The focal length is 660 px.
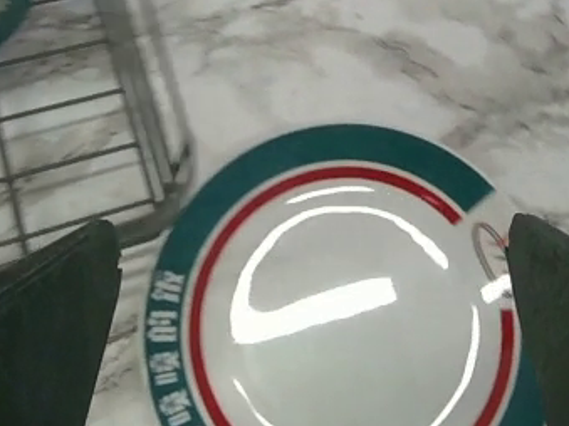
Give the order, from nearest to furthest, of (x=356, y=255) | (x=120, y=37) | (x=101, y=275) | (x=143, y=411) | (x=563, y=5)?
(x=101, y=275), (x=143, y=411), (x=356, y=255), (x=120, y=37), (x=563, y=5)

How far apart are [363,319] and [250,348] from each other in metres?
0.057

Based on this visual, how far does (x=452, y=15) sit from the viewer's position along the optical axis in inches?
15.17

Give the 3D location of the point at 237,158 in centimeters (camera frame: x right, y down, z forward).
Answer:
(-2.3, -2.7, 32.7)

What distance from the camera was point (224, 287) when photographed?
13.05 inches

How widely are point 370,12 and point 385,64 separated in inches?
1.39

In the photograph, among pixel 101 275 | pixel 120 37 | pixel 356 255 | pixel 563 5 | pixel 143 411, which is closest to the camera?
pixel 101 275

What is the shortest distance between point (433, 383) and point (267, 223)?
113mm

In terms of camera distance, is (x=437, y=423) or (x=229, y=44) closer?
(x=437, y=423)

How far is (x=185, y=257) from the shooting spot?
0.319 meters

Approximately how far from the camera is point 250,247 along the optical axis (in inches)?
13.28

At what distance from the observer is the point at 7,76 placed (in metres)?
0.352

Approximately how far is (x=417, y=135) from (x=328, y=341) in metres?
0.123

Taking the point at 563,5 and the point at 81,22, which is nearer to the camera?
the point at 81,22

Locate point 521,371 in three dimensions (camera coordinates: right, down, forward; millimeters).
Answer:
(115, 77, 320)

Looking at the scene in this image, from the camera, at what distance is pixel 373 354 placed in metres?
0.331

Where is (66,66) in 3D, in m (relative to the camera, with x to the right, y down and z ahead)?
(-0.117, -0.079, 0.357)

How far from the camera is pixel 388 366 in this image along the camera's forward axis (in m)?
0.329

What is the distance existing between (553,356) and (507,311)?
0.220 metres

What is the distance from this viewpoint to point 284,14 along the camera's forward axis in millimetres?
377

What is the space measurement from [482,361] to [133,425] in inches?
6.60

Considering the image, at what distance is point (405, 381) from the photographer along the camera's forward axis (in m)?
0.327

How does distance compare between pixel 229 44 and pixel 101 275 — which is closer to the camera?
pixel 101 275
